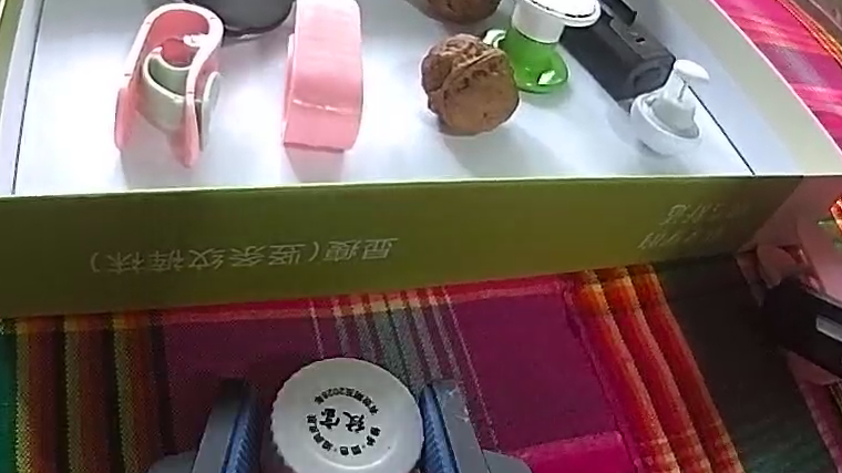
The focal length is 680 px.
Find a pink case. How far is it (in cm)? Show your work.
Location: (324, 85)
Opposite edges: (288, 68), (363, 72)
Size in pixels = sqrt((363 - 288)^2 + (72 - 68)^2) = 75 px
Real size ≈ 1.8 cm
Depth = focal length * real size / size in pixels = 680 * 1.8 / 75 = 16.3 cm
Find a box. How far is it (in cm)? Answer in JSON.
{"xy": [338, 257], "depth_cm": 13.5}
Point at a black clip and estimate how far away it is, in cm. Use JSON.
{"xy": [615, 36], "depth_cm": 21.7}
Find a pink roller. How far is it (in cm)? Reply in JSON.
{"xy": [168, 82], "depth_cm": 16.5}
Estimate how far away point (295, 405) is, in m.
0.113
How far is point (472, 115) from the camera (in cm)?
18.0
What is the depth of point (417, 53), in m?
0.214
